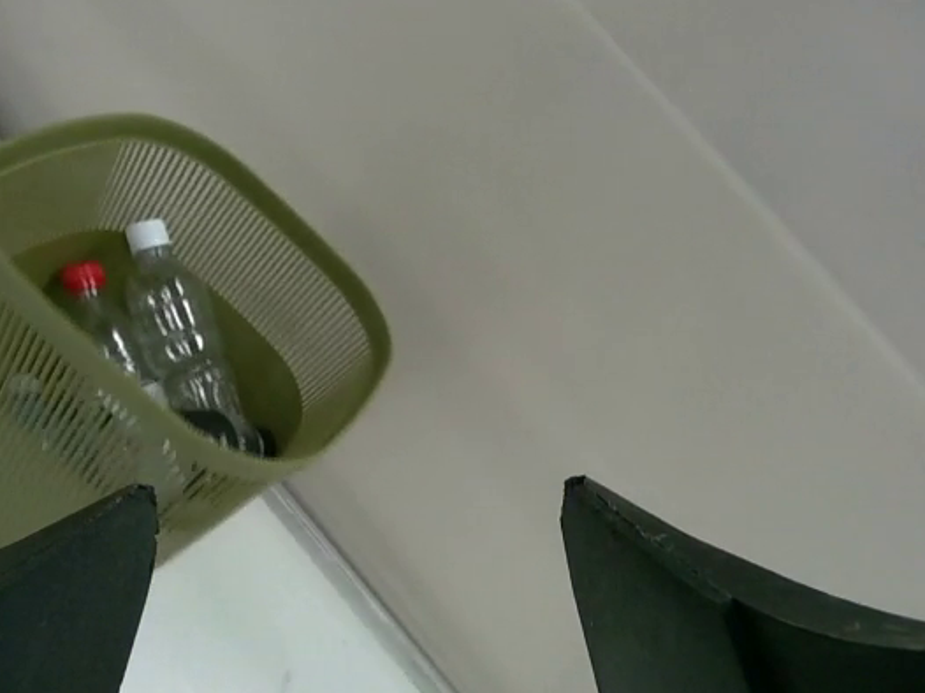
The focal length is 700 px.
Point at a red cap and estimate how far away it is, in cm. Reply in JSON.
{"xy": [85, 277], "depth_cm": 52.4}
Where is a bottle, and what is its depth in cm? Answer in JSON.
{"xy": [166, 296], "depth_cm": 52.3}
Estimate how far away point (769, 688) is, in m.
0.07
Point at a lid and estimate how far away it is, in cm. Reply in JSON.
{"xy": [143, 234], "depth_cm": 51.7}
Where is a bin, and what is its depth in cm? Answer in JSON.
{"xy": [34, 426], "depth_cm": 37.4}
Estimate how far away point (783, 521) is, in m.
0.54
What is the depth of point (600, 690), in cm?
12.5
